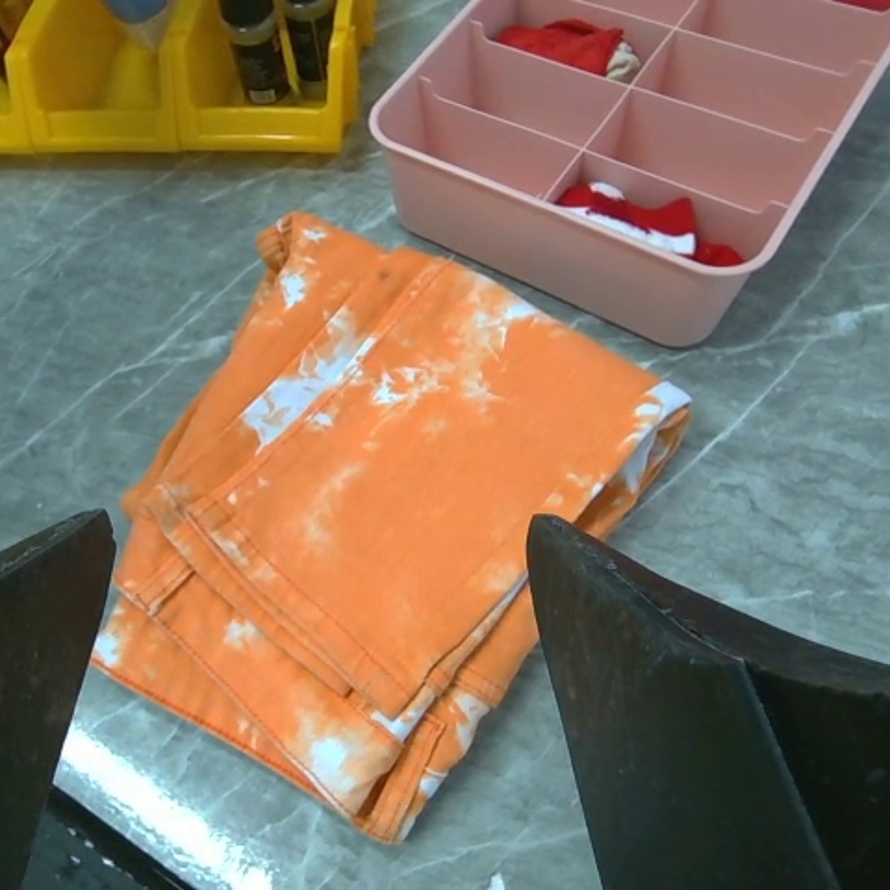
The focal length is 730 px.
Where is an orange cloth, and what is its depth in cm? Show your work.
Location: (323, 603)
Edges: (224, 738), (500, 288)
Span in pixels = sqrt((500 - 224)^2 + (738 - 288)^2) = 528 px
Actual span ≈ 28.1 cm
Distance = focal length * actual span / span in pixels = 730 * 28.1 / 528 = 38.9 cm
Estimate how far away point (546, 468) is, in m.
0.361
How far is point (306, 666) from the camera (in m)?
0.348
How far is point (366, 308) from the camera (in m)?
0.420
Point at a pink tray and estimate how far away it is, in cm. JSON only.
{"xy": [744, 101], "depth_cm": 45.9}
